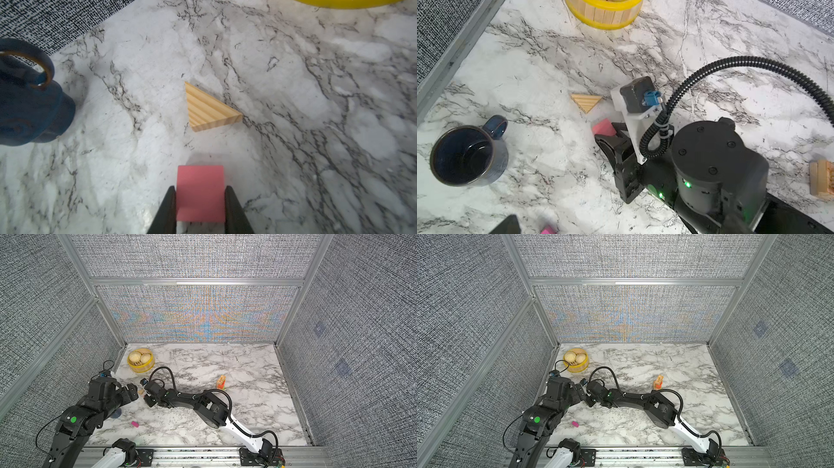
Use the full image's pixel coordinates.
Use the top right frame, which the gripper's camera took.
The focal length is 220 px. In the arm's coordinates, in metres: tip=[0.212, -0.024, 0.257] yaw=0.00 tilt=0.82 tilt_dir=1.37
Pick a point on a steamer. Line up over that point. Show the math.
Steamer: pixel (605, 12)
Spot straight below the gripper: (581, 197)
Gap right in the picture: about 0.023 m
Gap up in the picture: about 0.289 m
Picture right, in the arm's axes = (cos(yaw), sin(yaw)) = (cos(0.00), sin(0.00)) = (1.000, 0.000)
Picture up, in the arm's axes = (-sin(yaw), cos(yaw)) = (0.000, 1.000)
Move = gap right * picture right + gap up * picture up = 0.023 * (1.000, 0.000) + 0.289 * (0.000, 1.000) = (0.023, 0.289) m
Goal = tip + move = (0.212, -0.024) + (0.023, 0.289) = (0.235, 0.265) m
Length of the move = sqrt(0.023^2 + 0.289^2) = 0.290 m
Lined up before moving (within 0.02 m)? 0.290 >= 0.02, so no
